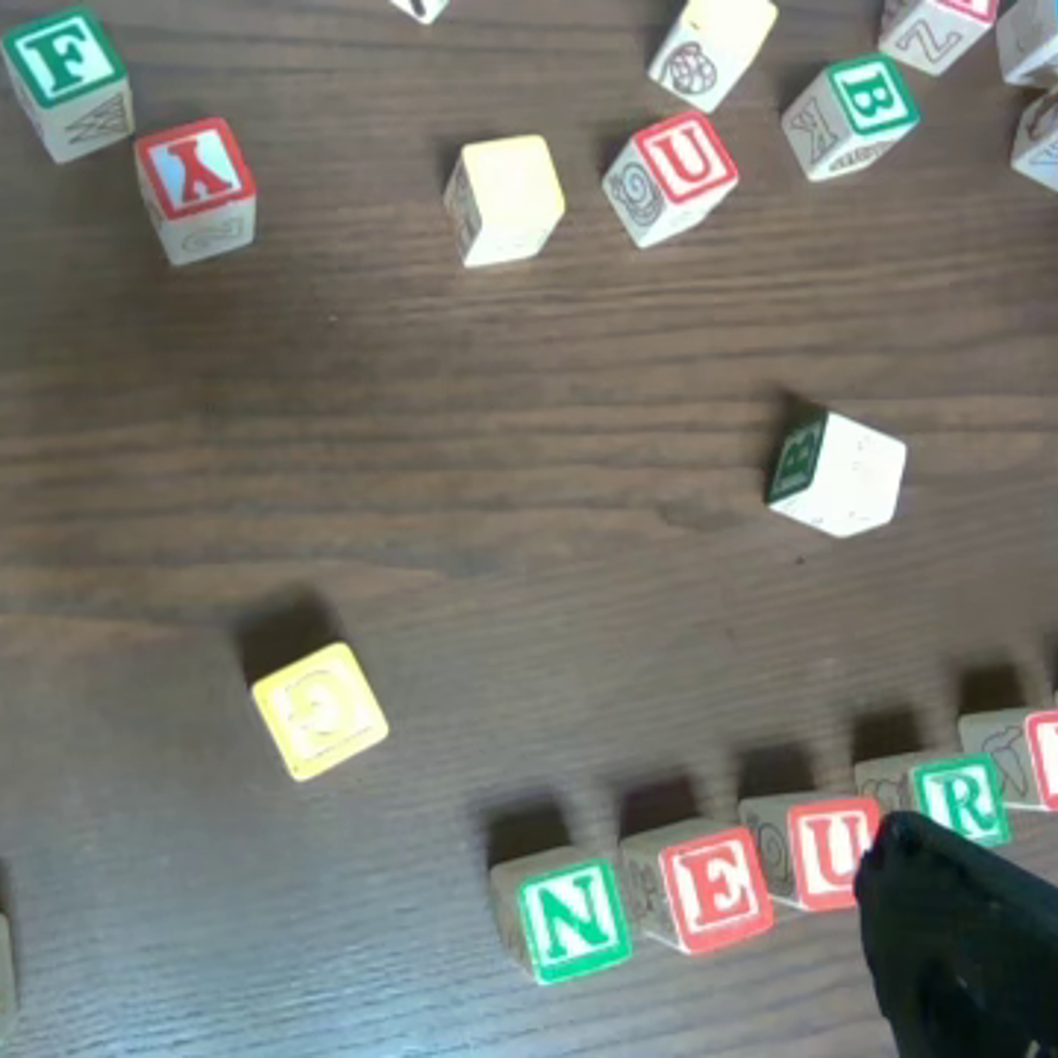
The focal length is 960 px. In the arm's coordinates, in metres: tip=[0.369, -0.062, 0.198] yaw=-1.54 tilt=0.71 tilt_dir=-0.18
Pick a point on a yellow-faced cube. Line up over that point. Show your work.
Yellow-faced cube: pixel (315, 703)
Going straight down, the gripper lands at: (266, 796)
Offset right in the picture ≈ 0.011 m
Offset up in the picture ≈ 0.027 m
Picture right, in the arm's axes = (cos(yaw), sin(yaw)) = (cos(-1.54), sin(-1.54)) = (0.031, -1.000)
Picture up, in the arm's axes = (-sin(yaw), cos(yaw)) = (1.000, 0.031)
Move = offset right × picture right + offset up × picture up = 0.011 × (0.031, -1.000) + 0.027 × (1.000, 0.031) = (0.027, -0.010) m
New position = tip + move = (0.369, -0.062) + (0.027, -0.010) = (0.396, -0.072) m
Length of the move = √(0.027² + (-0.010)²) = 0.029 m
Lined up before the move (within 0.02 m)? 0.029 ≥ 0.02, so no
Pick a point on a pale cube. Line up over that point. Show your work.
Pale cube: pixel (668, 180)
Going straight down, the gripper lands at: (266, 796)
Offset right in the picture ≈ 0.126 m
Offset up in the picture ≈ 0.205 m
Picture right, in the arm's axes = (cos(yaw), sin(yaw)) = (cos(-1.54), sin(-1.54)) = (0.031, -1.000)
Picture up, in the arm's axes = (-sin(yaw), cos(yaw)) = (1.000, 0.031)
Move = offset right × picture right + offset up × picture up = 0.126 × (0.031, -1.000) + 0.205 × (1.000, 0.031) = (0.209, -0.120) m
New position = tip + move = (0.369, -0.062) + (0.209, -0.120) = (0.578, -0.182) m
Length of the move = √(0.209² + (-0.120)²) = 0.241 m
Lined up before the move (within 0.02 m)? 0.241 ≥ 0.02, so no
